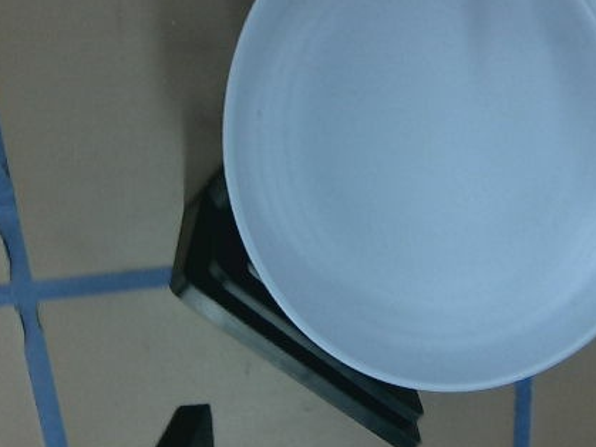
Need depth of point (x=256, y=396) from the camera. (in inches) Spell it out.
Twelve inches.
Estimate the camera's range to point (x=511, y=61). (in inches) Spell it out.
Ten inches.
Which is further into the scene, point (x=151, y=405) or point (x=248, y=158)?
Point (x=151, y=405).
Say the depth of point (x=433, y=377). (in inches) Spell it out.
Ten inches.
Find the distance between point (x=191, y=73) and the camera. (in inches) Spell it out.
Ten inches.
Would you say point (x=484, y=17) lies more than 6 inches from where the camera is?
Yes.
